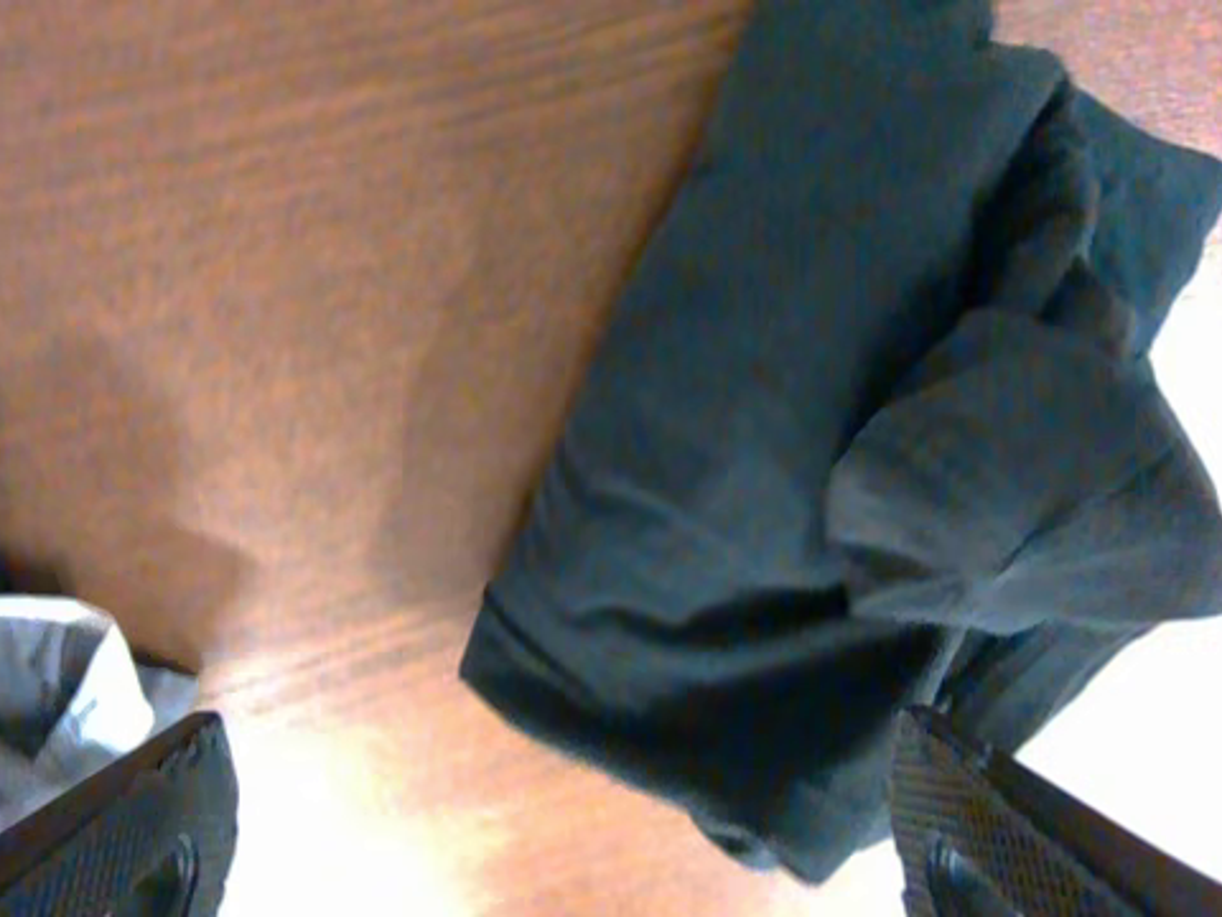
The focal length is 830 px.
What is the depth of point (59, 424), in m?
0.247
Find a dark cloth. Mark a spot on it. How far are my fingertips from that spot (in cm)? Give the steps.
Where the fingertips would meet: pixel (559, 753), depth ≈ 9.5 cm
Dark cloth: pixel (874, 518), depth ≈ 18.1 cm
Ahead = object depth - fingertip depth = 18.1 - 9.5 = 8.6 cm
Right of the fingertips ≈ 6.8 cm
Down from the fingertips ≈ -2.1 cm
Total distance = sqrt(ahead^2 + right^2 + down^2) = sqrt(8.6^2 + 6.8^2 + (-2.1)^2) = 11.2 cm
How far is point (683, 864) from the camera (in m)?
0.329
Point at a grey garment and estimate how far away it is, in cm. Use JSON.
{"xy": [8, 717], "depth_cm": 24.2}
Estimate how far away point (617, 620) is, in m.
0.227
